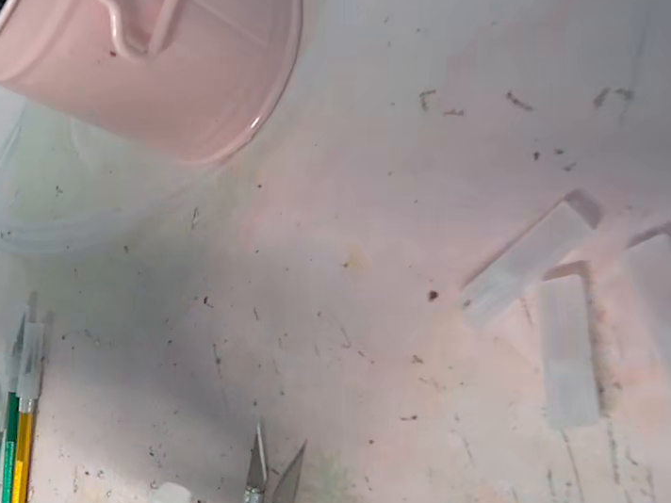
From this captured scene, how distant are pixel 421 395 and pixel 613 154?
0.09 metres

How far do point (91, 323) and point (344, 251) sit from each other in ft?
0.49

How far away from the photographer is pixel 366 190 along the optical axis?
0.25 m

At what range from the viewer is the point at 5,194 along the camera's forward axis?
377 millimetres

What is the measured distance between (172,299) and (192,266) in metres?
0.02

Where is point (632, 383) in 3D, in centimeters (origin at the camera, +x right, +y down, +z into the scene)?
(7.9, 3.6, 19.6)

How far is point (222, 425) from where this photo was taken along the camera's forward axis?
0.26 meters

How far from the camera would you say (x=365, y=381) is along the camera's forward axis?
234 mm

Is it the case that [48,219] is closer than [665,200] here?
No

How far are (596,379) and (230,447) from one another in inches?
5.34

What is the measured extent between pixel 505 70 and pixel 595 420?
0.10 meters

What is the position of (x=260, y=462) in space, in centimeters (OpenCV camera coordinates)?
(-2.9, 7.9, 24.6)

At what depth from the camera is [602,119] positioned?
0.704 ft

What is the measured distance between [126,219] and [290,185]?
9.8 centimetres

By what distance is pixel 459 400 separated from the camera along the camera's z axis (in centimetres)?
21.8

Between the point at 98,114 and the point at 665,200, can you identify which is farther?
the point at 98,114

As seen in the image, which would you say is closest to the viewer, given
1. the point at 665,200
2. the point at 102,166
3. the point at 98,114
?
the point at 665,200

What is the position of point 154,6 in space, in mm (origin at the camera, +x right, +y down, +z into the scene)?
(-59, -72, 211)

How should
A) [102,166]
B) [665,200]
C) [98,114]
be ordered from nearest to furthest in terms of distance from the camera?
[665,200]
[98,114]
[102,166]

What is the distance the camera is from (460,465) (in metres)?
0.21

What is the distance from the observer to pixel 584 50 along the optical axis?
221 mm

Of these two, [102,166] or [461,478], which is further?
[102,166]

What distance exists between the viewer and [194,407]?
27.2 cm
